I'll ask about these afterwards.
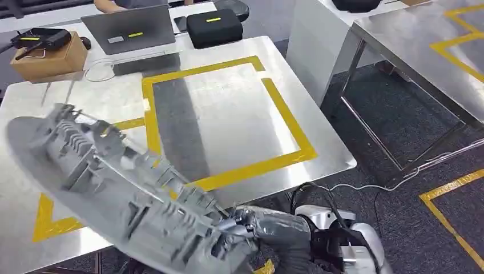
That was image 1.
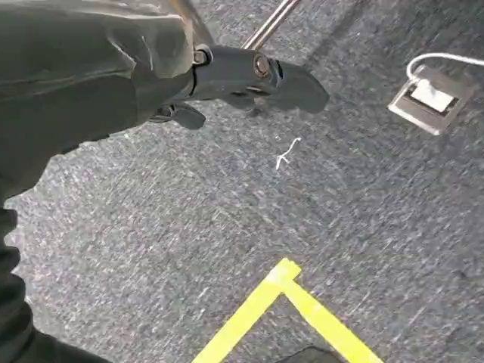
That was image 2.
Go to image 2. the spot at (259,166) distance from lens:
36.8 centimeters
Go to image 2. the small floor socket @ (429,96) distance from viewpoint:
32.3 centimeters
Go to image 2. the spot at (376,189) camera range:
32.8 centimeters
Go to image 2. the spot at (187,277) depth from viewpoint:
38.0 centimeters
